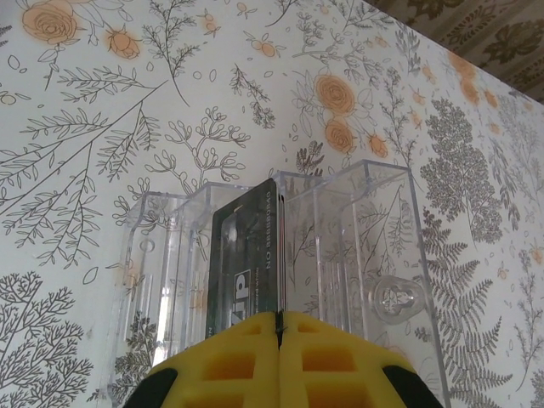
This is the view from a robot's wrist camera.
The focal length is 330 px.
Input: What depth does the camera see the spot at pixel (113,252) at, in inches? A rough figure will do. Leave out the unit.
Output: 7
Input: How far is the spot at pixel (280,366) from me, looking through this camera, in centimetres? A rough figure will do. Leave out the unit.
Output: 6
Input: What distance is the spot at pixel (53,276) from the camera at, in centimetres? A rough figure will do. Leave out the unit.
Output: 15
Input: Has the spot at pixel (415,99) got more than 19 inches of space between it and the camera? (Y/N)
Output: N
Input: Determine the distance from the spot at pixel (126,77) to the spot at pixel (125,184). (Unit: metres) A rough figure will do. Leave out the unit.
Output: 0.07
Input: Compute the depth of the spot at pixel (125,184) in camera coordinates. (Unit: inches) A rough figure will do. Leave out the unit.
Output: 7
